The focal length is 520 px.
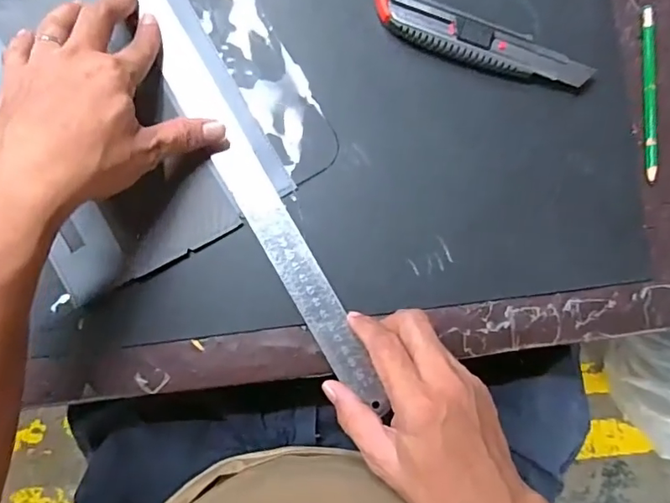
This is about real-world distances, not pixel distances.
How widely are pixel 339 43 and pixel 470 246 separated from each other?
0.181 meters

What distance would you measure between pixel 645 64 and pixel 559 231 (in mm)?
151

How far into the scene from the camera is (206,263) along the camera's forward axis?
0.370 meters

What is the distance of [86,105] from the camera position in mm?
290

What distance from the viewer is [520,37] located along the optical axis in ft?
1.270

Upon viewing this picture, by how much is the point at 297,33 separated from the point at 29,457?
3.735 ft

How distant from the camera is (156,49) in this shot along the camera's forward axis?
366mm

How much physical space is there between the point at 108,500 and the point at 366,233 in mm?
294

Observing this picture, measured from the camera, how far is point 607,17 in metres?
0.407

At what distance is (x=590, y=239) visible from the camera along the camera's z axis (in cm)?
38.9

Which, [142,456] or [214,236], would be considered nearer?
[214,236]

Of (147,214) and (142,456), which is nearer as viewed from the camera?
(147,214)

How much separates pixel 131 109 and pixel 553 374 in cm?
38.9

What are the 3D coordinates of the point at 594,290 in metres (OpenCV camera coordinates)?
(0.196, 0.029, 0.389)

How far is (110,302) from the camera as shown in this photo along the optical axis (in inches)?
14.19

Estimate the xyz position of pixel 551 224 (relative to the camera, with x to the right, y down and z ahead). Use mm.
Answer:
(163, -20, 390)

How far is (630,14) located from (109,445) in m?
0.547

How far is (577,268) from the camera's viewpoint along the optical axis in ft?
1.272

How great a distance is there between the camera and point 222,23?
38.4cm

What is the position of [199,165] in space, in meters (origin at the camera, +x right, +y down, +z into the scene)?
(-0.099, -0.063, 0.375)
